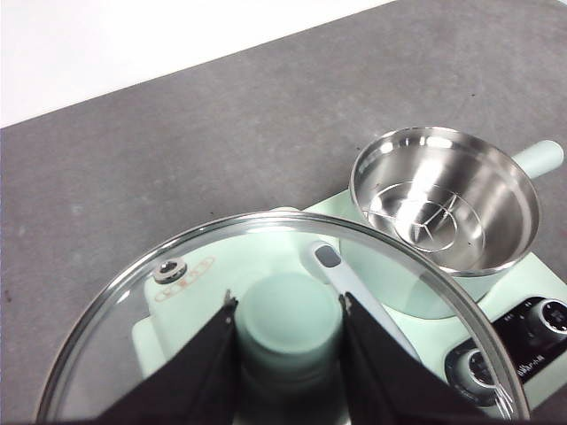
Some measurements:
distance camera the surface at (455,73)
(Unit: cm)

about 66.5cm

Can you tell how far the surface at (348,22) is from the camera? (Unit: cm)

about 75.1cm

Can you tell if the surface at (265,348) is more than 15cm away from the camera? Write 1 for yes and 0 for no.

0

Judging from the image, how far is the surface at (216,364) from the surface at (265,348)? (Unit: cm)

about 1.4cm

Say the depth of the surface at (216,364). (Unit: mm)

about 82mm

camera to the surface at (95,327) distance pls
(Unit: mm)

about 147mm

